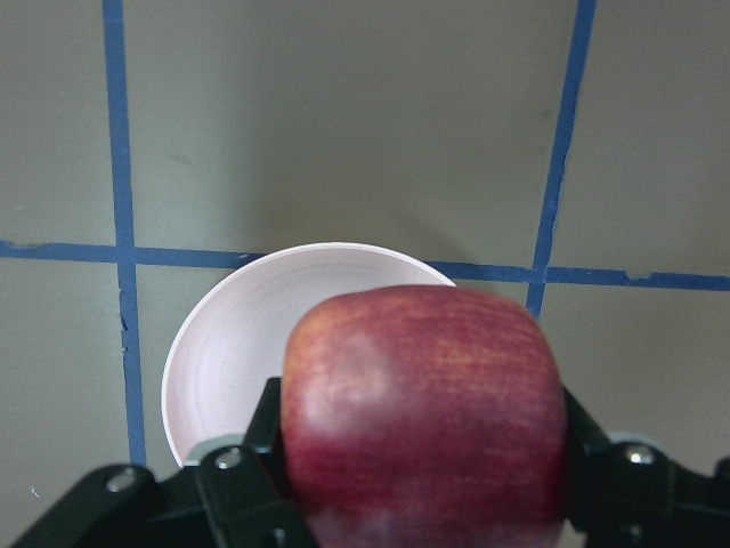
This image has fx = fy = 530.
The surface at (629, 327) has a depth from the camera of 32.9 cm.
The surface at (615, 332) has a depth from the camera of 33.0 cm.
The surface at (573, 337) has a depth from the camera of 32.9 cm.
The surface at (629, 420) has a depth from the camera of 35.0 cm.
The surface at (642, 290) has a depth from the camera of 32.2 cm.
The surface at (350, 407) has a depth from the camera of 11.5 cm.
The depth of the surface at (333, 299) is 14.0 cm.
